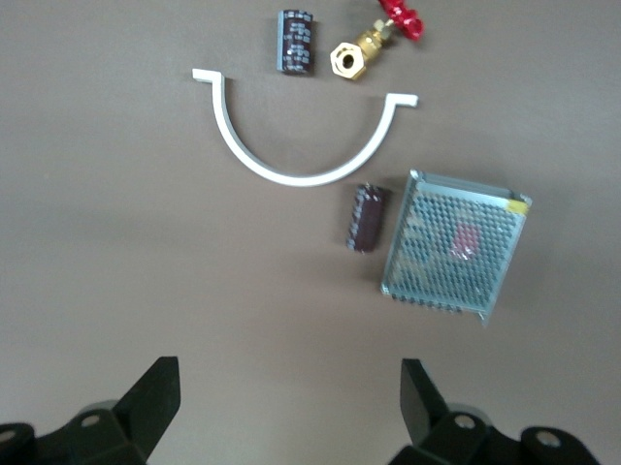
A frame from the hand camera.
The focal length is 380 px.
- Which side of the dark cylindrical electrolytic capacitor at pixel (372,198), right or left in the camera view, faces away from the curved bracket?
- right
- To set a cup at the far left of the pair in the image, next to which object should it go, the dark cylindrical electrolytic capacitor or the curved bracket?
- the curved bracket
